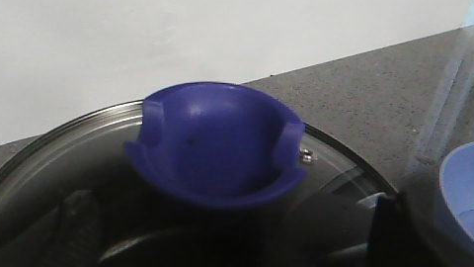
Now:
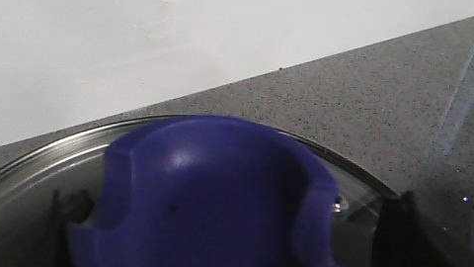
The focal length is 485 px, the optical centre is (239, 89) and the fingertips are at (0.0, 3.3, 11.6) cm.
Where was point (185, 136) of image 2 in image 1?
[198, 96]
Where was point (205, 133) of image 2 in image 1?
[212, 94]
